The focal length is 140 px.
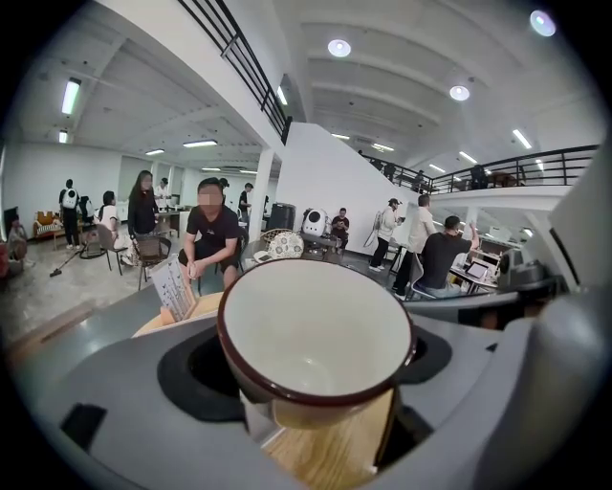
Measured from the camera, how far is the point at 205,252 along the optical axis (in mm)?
1122

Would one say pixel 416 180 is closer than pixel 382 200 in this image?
No

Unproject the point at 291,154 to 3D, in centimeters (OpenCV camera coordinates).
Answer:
(-49.3, -268.7, 388.6)

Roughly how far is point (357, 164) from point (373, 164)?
211.4cm

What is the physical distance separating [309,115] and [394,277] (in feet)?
23.447

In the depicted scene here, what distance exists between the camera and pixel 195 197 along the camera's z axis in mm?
5577

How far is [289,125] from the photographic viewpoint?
373.1 centimetres

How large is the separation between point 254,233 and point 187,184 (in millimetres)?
5453

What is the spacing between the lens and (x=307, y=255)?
7.399ft

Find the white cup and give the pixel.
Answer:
(315,329)

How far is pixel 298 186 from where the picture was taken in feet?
13.239

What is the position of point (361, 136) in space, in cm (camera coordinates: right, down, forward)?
(301.1, -601.9, 664.8)

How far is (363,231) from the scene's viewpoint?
4.142 m

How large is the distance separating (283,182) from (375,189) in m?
2.721

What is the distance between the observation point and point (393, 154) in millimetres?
7126

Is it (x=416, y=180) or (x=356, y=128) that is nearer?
(x=416, y=180)

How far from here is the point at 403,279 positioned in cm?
204.4

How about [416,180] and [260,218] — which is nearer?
[260,218]
